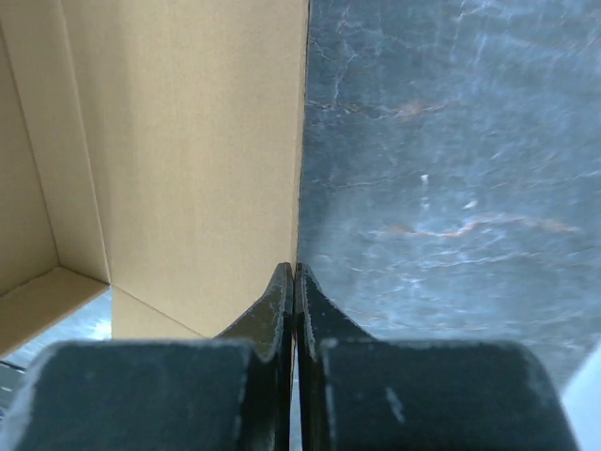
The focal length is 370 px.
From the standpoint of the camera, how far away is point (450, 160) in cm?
30.2

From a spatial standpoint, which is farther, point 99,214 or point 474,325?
point 474,325

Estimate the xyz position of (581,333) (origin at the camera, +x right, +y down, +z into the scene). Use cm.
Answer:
(27.1, 10.2, 34.8)

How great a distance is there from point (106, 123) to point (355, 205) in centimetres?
19.6

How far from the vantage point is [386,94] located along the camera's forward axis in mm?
288

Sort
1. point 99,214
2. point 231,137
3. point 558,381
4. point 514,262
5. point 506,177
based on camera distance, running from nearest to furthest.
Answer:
point 231,137
point 99,214
point 506,177
point 514,262
point 558,381

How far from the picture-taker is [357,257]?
0.328 m

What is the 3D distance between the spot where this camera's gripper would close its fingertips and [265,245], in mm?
58

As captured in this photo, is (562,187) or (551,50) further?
(562,187)

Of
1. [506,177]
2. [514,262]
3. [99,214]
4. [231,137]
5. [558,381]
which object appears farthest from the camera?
[558,381]

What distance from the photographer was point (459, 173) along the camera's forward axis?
30.5cm

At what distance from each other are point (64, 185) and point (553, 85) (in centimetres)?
38.9

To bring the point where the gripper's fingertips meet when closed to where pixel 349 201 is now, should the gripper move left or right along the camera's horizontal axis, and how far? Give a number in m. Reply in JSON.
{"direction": "right", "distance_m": 0.046}

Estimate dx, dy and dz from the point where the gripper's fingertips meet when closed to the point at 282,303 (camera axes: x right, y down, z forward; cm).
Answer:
(-0.2, 0.3, -4.9)

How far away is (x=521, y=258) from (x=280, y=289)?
0.297 m

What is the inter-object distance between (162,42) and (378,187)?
19.3 cm

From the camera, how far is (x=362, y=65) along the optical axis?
11.11 inches

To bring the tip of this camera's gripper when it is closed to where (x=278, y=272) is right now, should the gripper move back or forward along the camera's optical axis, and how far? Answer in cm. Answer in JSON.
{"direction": "back", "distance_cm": 1.9}

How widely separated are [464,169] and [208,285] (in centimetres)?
22.4

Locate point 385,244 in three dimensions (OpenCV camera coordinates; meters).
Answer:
(0.076, 0.017, 0.324)

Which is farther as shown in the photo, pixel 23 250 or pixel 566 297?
pixel 566 297

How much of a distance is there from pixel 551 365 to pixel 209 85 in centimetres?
40.0

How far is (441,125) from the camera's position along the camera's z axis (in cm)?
29.5

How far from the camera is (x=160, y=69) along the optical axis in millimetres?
201

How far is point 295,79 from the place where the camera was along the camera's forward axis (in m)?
0.159

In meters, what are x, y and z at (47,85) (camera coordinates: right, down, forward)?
(-0.173, -0.096, 0.249)

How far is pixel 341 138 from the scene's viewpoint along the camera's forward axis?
29.8 centimetres
